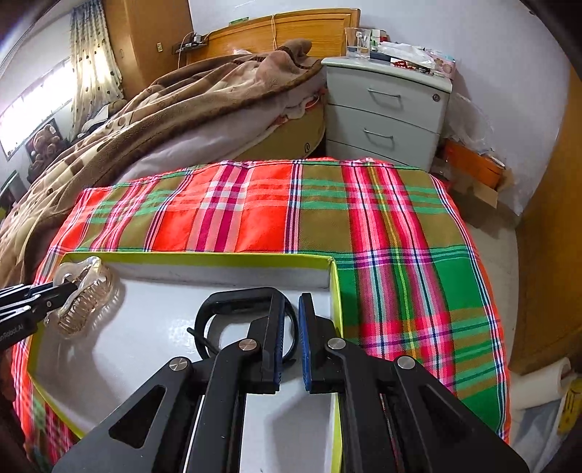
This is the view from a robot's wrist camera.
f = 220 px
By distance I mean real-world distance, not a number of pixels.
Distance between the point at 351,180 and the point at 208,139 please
37.6 centimeters.
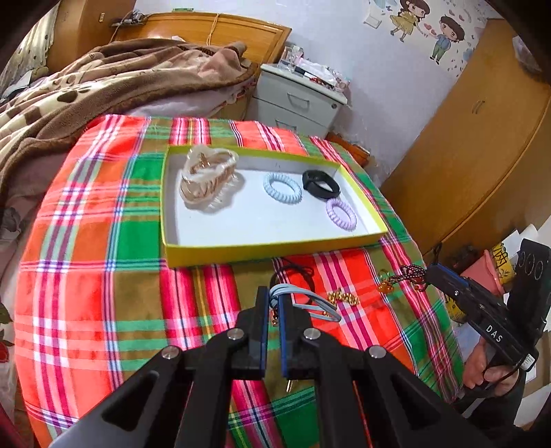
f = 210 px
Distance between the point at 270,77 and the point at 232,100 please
19.6 centimeters.
